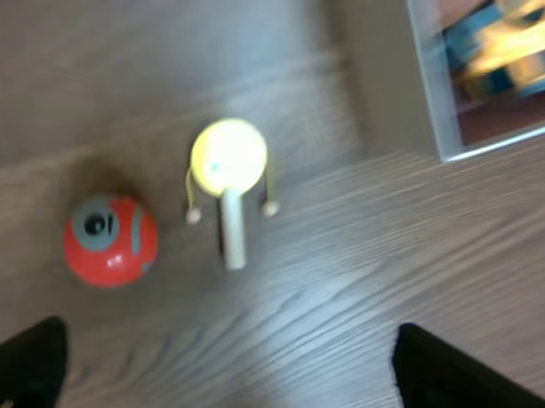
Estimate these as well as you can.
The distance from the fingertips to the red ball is 137 millimeters.
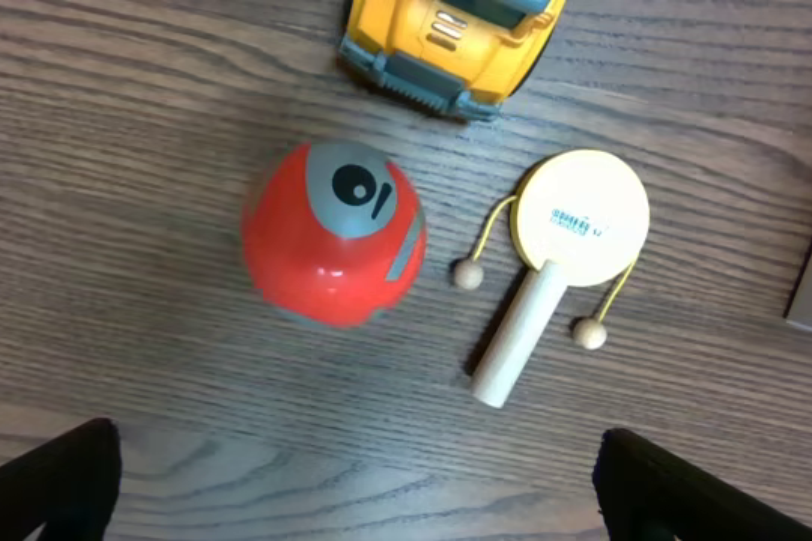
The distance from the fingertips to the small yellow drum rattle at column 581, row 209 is 129 millimeters.
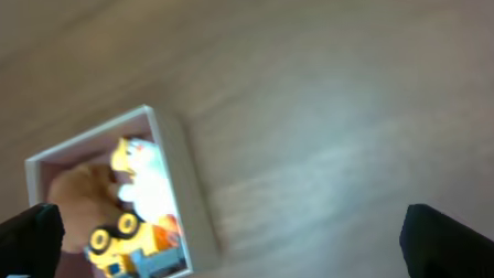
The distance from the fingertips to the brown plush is 415 millimeters.
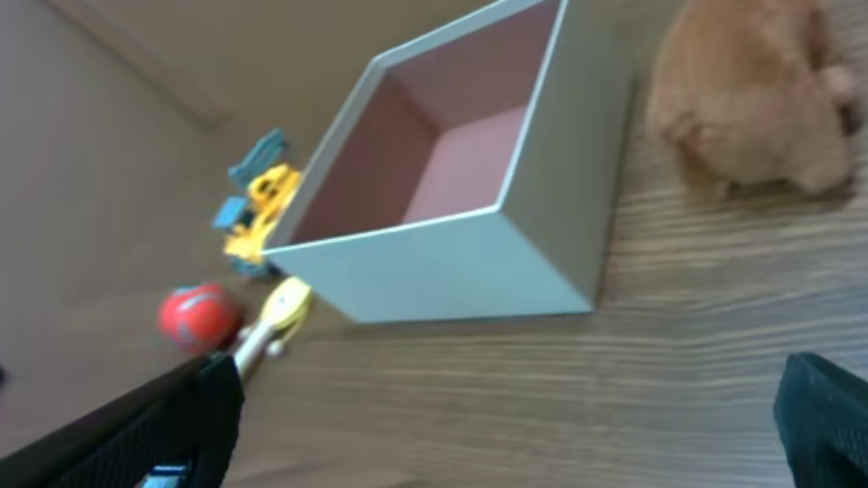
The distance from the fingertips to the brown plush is 199 millimeters.
